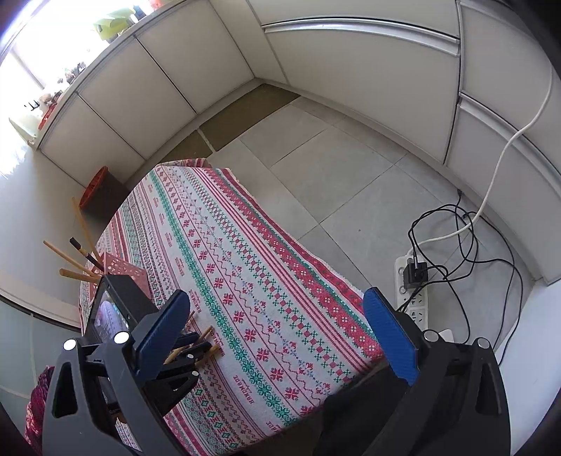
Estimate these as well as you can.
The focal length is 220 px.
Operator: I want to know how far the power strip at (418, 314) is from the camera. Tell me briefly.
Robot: The distance between the lens and the power strip at (418, 314) is 34.9 centimeters.
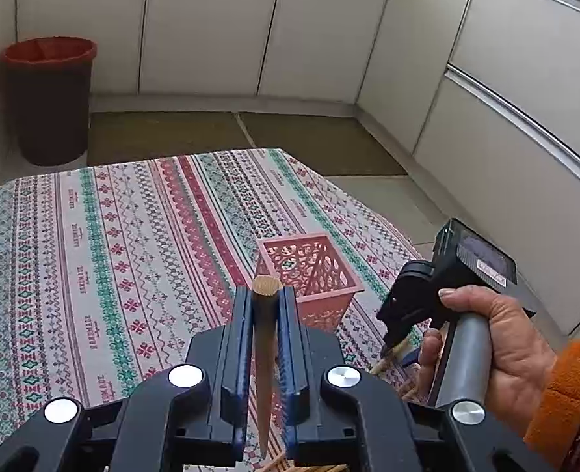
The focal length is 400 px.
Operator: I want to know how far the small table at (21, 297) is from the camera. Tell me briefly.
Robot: The distance between the lens and the small table at (21, 297) is 35.6 centimeters.
